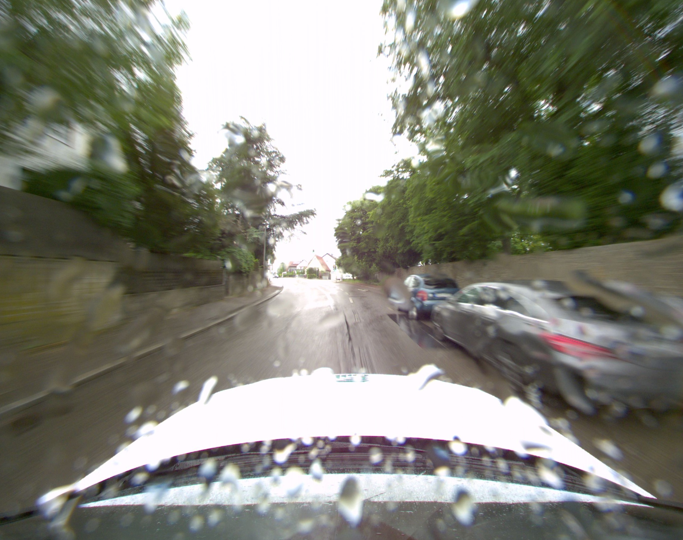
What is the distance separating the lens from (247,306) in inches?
483

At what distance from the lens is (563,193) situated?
7.15m

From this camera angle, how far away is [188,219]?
30.6ft

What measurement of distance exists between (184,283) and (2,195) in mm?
6181

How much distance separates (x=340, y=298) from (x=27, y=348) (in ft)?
43.1

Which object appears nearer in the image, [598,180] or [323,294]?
[598,180]

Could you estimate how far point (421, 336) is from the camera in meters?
8.46

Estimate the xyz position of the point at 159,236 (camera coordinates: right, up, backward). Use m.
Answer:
(-6.24, 1.14, -9.24)

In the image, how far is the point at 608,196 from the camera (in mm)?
6323

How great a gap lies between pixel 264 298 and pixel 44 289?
11142 mm

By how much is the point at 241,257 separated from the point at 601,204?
16.9 metres

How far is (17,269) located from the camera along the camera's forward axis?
16.3 ft

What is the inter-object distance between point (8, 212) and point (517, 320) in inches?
337

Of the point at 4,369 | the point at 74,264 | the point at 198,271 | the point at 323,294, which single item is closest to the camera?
the point at 4,369

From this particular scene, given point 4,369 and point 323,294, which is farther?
point 323,294

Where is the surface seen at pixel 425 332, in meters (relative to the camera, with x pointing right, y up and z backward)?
(2.65, -1.96, -8.48)

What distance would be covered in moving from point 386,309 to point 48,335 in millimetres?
9911

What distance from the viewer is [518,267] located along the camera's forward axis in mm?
9738

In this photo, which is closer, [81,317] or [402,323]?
[81,317]

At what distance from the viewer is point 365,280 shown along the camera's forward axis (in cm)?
4492

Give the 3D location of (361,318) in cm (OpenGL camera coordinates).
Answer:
(66, -165, -918)

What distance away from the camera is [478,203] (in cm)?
1216

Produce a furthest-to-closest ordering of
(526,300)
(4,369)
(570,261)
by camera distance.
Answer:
(570,261) → (4,369) → (526,300)
